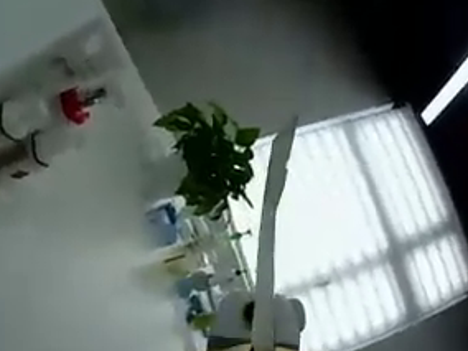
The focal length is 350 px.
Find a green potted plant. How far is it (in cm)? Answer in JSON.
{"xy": [215, 145], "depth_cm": 104.0}
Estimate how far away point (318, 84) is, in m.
2.738
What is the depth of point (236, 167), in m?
1.094
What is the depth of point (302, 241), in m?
2.474
